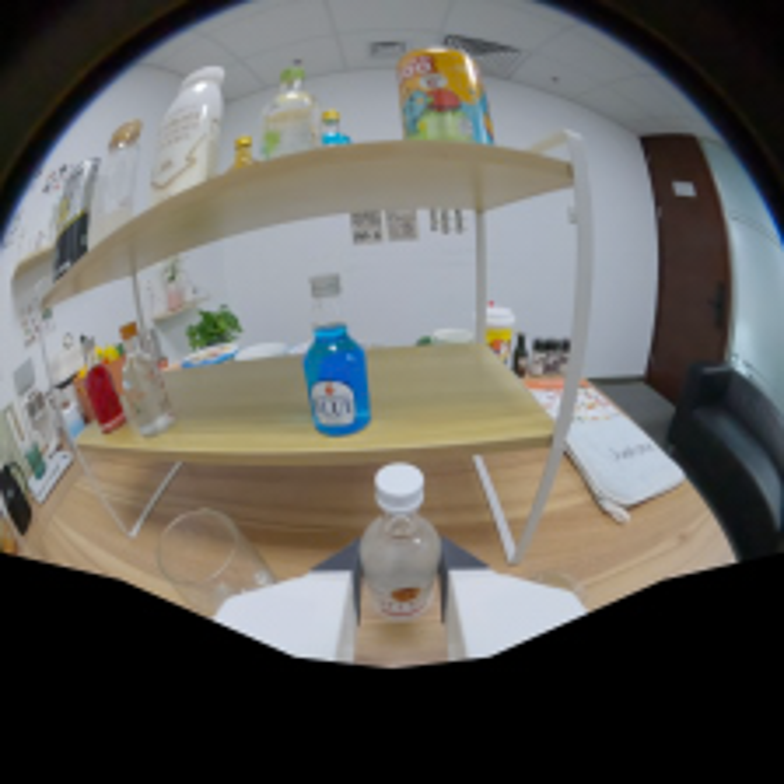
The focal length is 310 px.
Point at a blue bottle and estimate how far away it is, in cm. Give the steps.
Position in the image: (337, 369)
Endpoints: (327, 278), (342, 435)
Apparent size = √((342 − 327)² + (435 − 278)²) = 158 px
True size ≈ 9.6 cm
Depth = focal length × true size ÷ apparent size = 310 × 9.6 ÷ 158 = 18.8 cm
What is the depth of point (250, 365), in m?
0.34
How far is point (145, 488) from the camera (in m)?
0.35
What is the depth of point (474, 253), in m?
1.79
